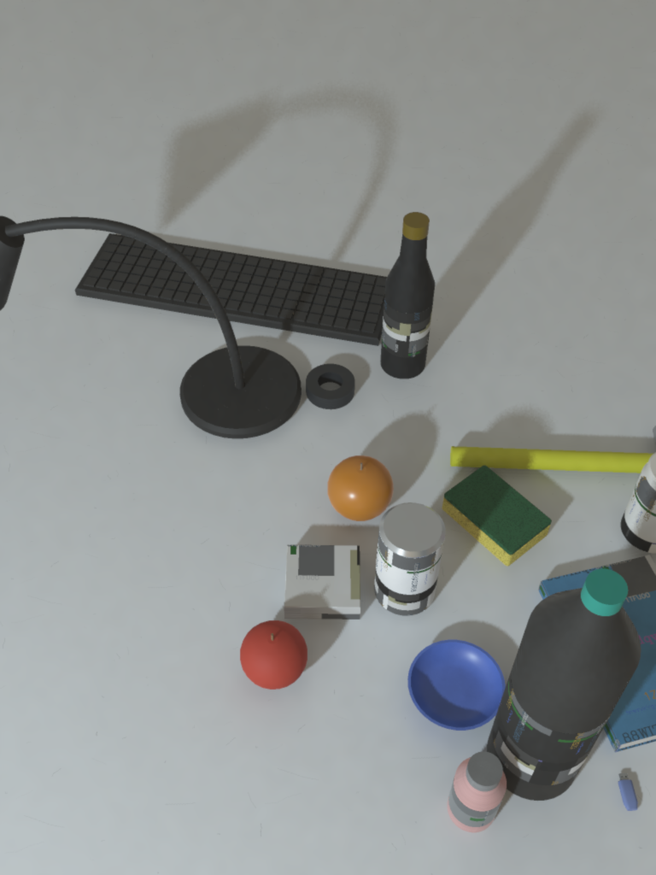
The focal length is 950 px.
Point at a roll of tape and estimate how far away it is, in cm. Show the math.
Position in the image: (326, 396)
Edge pixels: (306, 386), (354, 386)
Span in the image = 354 − 306 = 48 px
Actual span ≈ 6.1 cm
Distance from the camera = focal length × actual span ÷ span in the image = 950 × 6.1 ÷ 48 = 120.7 cm
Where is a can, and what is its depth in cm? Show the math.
Position in the image: (408, 558)
Edge pixels: (377, 553), (439, 564)
Span in the image = √((439 − 377)² + (564 − 553)²) = 63 px
Actual span ≈ 6.3 cm
Distance from the camera = focal length × actual span ÷ span in the image = 950 × 6.3 ÷ 63 = 95.0 cm
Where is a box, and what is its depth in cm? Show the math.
Position in the image: (322, 582)
Edge pixels: (286, 581), (360, 582)
Span in the image = √((360 − 286)² + (582 − 581)²) = 74 px
Actual span ≈ 7.9 cm
Distance from the camera = focal length × actual span ÷ span in the image = 950 × 7.9 ÷ 74 = 101.4 cm
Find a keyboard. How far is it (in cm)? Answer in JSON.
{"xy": [241, 289], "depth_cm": 132.3}
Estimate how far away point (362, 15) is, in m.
1.872
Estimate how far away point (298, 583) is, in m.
1.009
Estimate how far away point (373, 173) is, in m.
1.530
